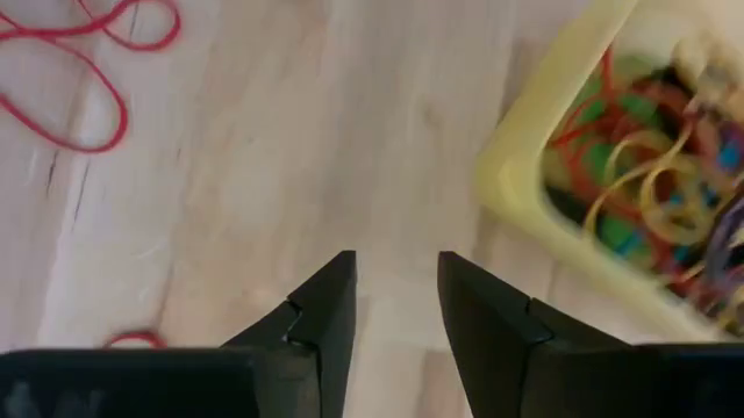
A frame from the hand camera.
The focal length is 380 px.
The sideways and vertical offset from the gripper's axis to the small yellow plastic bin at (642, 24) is 12.8cm right and 7.6cm up.
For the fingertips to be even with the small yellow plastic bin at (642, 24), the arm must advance 11.6cm.
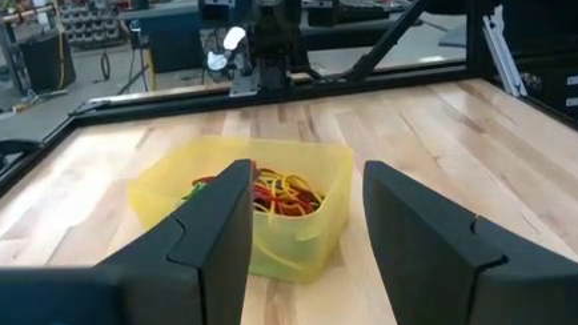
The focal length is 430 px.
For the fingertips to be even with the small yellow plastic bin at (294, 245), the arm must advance 13.2cm.
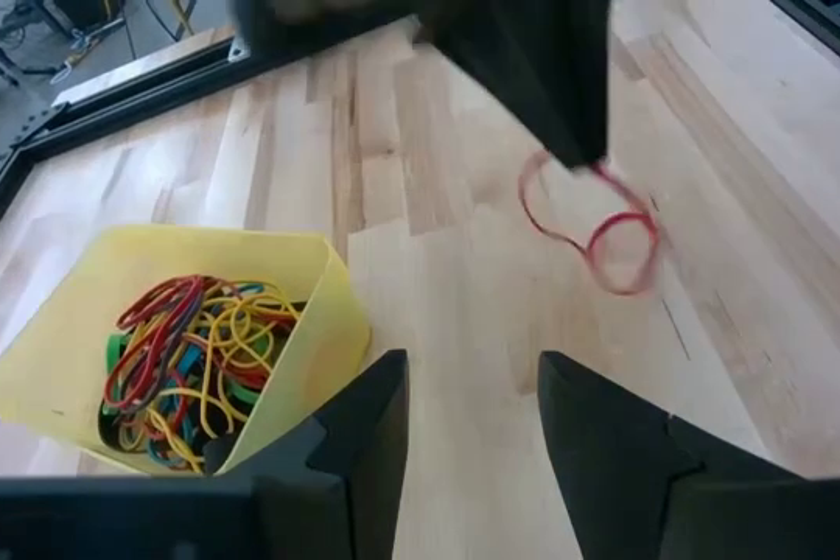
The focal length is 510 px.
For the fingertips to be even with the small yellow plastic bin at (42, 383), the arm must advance 16.8cm.
